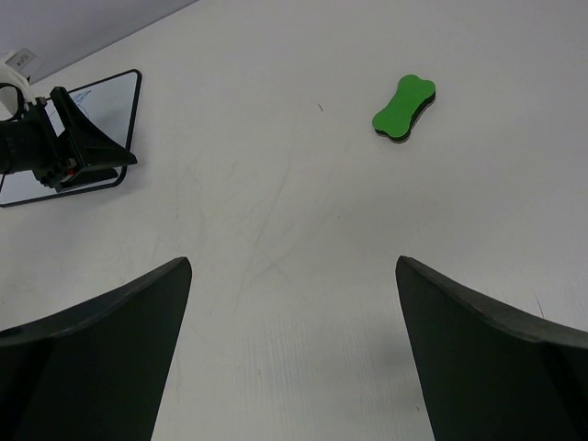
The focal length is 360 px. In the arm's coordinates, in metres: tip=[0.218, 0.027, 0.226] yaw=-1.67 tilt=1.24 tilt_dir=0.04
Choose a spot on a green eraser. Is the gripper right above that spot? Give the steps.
Green eraser: at (395, 121)
Going straight down, the gripper lands at: (378, 313)
Offset right in the image ≈ 0.035 m
Offset up in the image ≈ 0.195 m
Image right, in the arm's axes = (cos(yaw), sin(yaw)) = (cos(-1.67), sin(-1.67)) = (-0.099, -0.995)
Image up, in the arm's axes = (-sin(yaw), cos(yaw)) = (0.995, -0.099)
Move = offset right * image right + offset up * image up = 0.035 * (-0.099, -0.995) + 0.195 * (0.995, -0.099) = (0.191, -0.054) m
New position = tip + move = (0.218, 0.027) + (0.191, -0.054) = (0.409, -0.027) m
Distance to move = sqrt(0.191^2 + (-0.054)^2) = 0.198 m
Lined up (within 0.02 m)? 0.198 >= 0.02, so no
